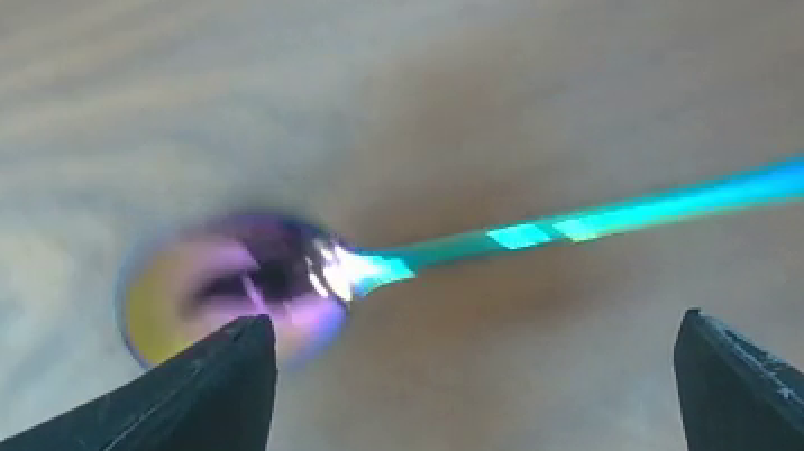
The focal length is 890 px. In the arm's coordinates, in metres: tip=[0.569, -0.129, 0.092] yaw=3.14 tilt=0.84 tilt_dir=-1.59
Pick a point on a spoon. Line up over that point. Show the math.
Spoon: at (275, 265)
Where the gripper would land: (471, 291)
Error right in the picture ≈ -0.048 m
Error up in the picture ≈ 0.007 m
Picture right, in the arm's axes = (cos(yaw), sin(yaw)) = (cos(3.14), sin(3.14)) = (-1.000, 0.002)
Picture up, in the arm's axes = (-sin(yaw), cos(yaw)) = (-0.002, -1.000)
Move = error right × picture right + error up × picture up = -0.048 × (-1.000, 0.002) + 0.007 × (-0.002, -1.000) = (0.048, -0.007) m
Target = tip + move = (0.569, -0.129) + (0.048, -0.007) = (0.617, -0.136) m
Distance to move = √(0.048² + (-0.007)²) = 0.049 m
Lined up before moving (within 0.02 m)? 0.049 ≥ 0.02, so no
